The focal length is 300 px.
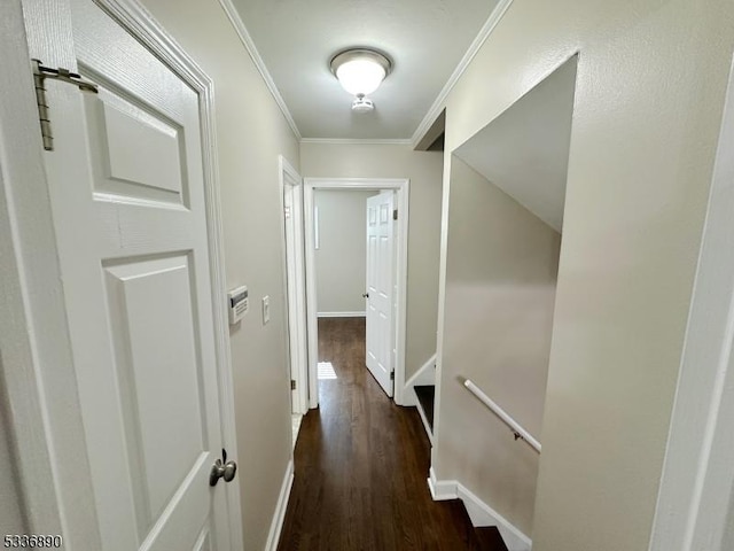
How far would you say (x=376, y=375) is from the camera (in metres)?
3.28

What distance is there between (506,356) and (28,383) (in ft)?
6.49

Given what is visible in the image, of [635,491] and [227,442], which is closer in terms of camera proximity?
[635,491]

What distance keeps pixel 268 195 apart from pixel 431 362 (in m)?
2.05

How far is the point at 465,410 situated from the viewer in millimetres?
1851

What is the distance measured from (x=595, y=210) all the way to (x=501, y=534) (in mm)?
2101

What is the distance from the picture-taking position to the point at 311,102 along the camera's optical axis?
1787mm

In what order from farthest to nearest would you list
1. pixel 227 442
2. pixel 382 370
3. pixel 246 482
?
pixel 382 370, pixel 246 482, pixel 227 442

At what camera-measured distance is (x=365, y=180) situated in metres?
2.53

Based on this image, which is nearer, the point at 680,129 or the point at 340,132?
the point at 680,129

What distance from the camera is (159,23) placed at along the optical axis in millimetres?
660

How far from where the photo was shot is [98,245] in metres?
0.48

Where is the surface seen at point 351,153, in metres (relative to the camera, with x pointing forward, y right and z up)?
(2.50, -0.13, 1.00)

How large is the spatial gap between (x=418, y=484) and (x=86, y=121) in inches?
92.2

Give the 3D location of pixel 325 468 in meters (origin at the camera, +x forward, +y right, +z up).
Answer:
(2.12, -0.29, -1.34)

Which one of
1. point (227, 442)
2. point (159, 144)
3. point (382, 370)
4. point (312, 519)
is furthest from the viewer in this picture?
point (382, 370)

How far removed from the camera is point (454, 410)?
185cm

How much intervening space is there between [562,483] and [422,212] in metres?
2.10

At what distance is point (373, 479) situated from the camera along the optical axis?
2023 millimetres

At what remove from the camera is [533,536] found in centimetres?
90

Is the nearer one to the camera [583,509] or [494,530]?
[583,509]

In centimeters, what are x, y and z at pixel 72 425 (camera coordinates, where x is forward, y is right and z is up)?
(39, -37, -19)

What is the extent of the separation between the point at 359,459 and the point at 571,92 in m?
2.37
